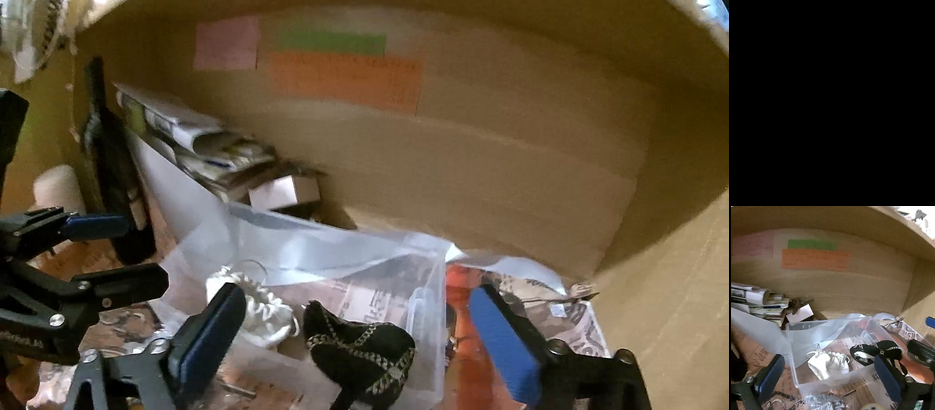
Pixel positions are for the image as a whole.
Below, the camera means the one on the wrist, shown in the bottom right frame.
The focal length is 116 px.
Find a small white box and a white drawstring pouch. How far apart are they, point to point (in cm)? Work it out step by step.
Small white box: pixel (801, 315), depth ≈ 31.1 cm
White drawstring pouch: pixel (829, 365), depth ≈ 21.8 cm
Offset in the image plane ≈ 13.2 cm
Depth offset = 31.1 - 21.8 = 9.3 cm
Total distance = sqrt(offset in the image plane^2 + depth offset^2) = sqrt(13.2^2 + 9.3^2) = 16.1 cm
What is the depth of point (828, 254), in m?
0.298
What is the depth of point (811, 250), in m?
0.282
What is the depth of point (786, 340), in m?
0.283
